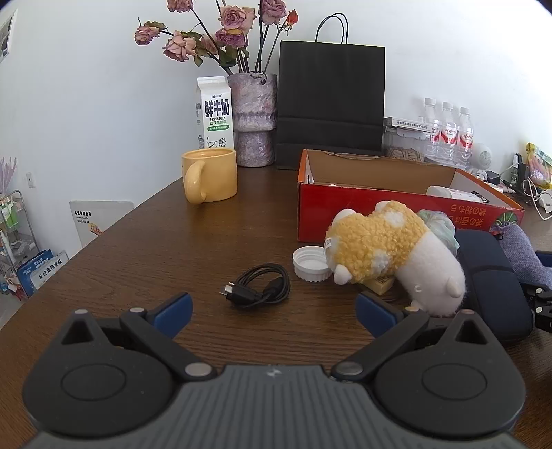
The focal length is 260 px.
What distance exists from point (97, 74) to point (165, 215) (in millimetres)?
788

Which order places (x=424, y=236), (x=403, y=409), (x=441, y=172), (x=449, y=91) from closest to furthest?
(x=403, y=409) < (x=424, y=236) < (x=441, y=172) < (x=449, y=91)

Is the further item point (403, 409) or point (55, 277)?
point (55, 277)

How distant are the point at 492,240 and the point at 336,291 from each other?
0.613 feet

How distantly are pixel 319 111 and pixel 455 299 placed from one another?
0.518m

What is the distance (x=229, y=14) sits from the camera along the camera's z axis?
1.255 feet

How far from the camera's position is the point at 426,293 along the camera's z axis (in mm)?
179

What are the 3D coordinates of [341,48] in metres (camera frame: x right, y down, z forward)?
(0.158, -0.429, 0.483)

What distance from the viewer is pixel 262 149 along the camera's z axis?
2.058ft

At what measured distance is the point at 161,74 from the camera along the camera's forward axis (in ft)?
2.123

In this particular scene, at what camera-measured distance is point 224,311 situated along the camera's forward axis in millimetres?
201

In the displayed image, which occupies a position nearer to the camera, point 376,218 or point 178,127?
point 376,218

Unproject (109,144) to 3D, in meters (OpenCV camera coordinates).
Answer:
(-0.610, -0.320, 0.774)

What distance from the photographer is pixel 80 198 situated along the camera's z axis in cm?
90.3

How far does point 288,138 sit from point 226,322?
1.660 feet

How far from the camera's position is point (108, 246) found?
29.0cm

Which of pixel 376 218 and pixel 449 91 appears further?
pixel 449 91

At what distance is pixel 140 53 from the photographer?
61.5 centimetres

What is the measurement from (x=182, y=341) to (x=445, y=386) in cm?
17.4

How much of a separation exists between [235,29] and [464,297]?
1.910ft

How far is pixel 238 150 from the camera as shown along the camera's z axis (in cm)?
63.6

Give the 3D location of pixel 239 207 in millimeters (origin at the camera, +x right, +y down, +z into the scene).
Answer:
(-55, -37, 401)

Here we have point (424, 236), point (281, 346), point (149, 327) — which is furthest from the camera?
point (424, 236)
